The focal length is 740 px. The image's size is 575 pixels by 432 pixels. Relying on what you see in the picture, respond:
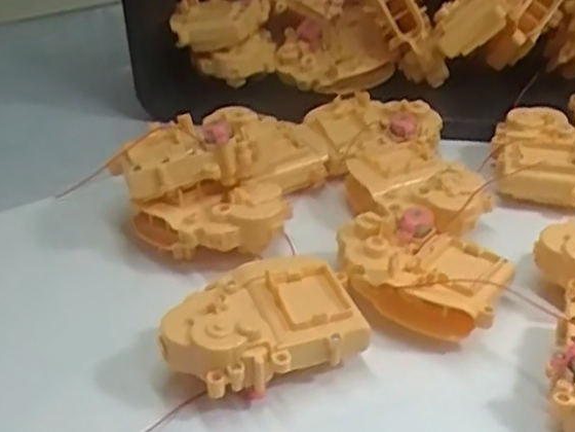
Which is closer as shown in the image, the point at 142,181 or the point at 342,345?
the point at 342,345

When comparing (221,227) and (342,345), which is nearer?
(342,345)

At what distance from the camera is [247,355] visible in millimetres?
343

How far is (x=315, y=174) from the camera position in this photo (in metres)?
0.51

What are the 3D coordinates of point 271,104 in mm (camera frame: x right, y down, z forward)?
(-13, -92, 611)

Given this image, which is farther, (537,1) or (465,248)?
(537,1)

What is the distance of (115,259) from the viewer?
1.534 feet

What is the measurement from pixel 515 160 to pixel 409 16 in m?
0.16

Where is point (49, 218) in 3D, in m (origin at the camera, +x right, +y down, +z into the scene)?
(-0.153, 0.002, 0.482)

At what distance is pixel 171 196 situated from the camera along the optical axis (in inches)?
17.62

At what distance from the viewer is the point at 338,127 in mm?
547

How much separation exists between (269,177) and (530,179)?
0.549ft

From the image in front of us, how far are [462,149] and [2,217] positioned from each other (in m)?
0.34

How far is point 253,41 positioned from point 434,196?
0.23 m

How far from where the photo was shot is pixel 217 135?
1.444 ft

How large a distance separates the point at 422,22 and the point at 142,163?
258 millimetres

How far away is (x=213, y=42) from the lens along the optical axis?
1.924ft

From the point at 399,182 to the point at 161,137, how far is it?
6.04 inches

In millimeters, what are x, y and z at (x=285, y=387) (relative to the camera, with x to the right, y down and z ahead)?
(-1, 84, 364)

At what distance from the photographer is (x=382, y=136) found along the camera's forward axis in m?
0.52

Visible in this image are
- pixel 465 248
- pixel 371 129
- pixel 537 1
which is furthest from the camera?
pixel 537 1

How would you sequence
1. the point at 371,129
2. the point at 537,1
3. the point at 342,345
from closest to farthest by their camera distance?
1. the point at 342,345
2. the point at 371,129
3. the point at 537,1

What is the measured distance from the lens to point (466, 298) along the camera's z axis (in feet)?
1.23
